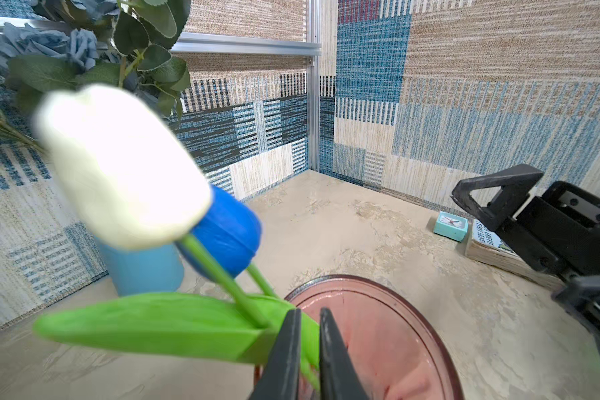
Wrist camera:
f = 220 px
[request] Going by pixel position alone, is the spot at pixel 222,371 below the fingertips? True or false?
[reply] true
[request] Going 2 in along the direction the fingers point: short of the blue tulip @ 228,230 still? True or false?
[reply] false
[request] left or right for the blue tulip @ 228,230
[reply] left
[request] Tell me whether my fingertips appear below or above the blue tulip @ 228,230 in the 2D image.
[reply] below
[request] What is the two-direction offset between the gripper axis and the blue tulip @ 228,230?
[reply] 1.4 in left and 1.1 in up
